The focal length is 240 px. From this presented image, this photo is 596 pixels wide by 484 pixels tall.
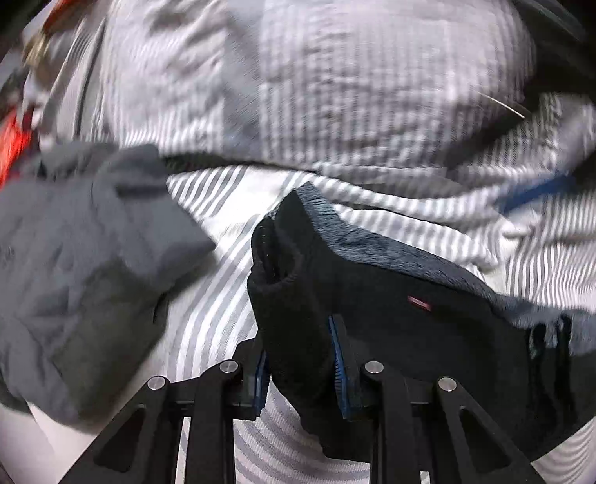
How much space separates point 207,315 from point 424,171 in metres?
0.27

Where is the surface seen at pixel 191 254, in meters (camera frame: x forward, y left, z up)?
(0.176, 0.083, -0.009)

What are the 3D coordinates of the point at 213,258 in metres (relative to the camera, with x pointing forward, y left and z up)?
(0.231, 0.084, -0.015)

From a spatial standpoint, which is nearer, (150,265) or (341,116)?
(150,265)

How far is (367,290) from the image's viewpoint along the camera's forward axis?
170mm

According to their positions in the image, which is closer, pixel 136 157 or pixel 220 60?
pixel 136 157

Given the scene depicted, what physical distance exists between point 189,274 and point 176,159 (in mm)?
180

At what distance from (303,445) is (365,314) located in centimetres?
10.8

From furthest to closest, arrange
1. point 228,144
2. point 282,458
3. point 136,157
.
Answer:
point 228,144
point 136,157
point 282,458

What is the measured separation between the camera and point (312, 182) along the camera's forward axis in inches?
11.04

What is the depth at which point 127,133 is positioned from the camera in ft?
0.98

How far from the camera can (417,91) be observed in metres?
0.19

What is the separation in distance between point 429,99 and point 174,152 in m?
0.32

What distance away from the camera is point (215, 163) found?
0.30 meters

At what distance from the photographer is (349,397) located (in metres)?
0.06

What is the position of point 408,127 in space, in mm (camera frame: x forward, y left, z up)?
(217, -116, 123)

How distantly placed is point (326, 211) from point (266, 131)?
0.428 feet

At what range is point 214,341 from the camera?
0.18 meters

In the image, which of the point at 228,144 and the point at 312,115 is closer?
the point at 312,115

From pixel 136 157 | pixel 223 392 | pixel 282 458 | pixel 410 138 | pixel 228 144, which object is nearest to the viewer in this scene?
pixel 223 392

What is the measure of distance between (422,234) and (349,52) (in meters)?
0.22

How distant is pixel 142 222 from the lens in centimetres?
16.4

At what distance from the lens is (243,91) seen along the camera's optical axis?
0.784ft
